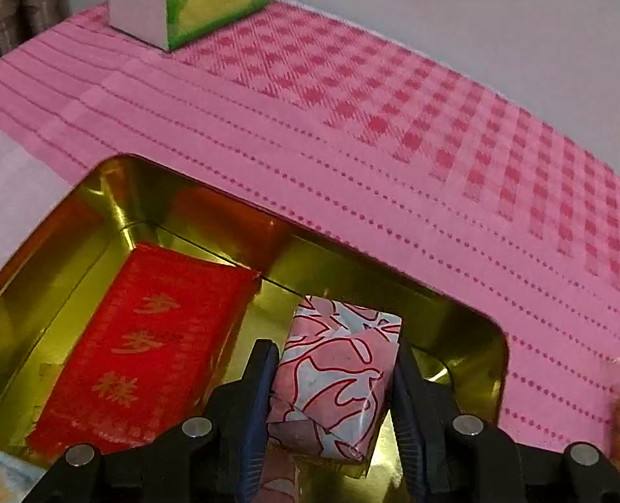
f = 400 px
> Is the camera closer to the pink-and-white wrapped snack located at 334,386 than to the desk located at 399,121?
yes
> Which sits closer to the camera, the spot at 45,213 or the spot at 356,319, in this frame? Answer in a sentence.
The spot at 356,319 sits closer.
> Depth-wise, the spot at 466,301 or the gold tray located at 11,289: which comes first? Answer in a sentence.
I'd say the gold tray located at 11,289.
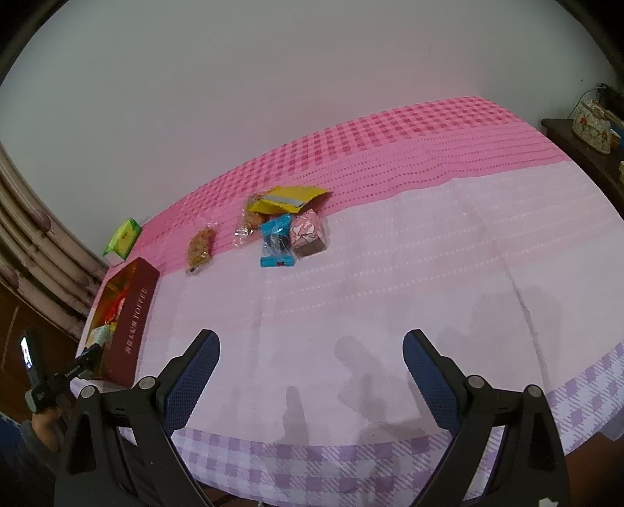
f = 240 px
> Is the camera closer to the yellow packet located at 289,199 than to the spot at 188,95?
yes
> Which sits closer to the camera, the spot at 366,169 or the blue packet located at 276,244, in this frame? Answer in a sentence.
The blue packet located at 276,244 sits closer.
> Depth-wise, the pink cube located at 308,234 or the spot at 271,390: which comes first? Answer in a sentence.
I'd say the spot at 271,390.
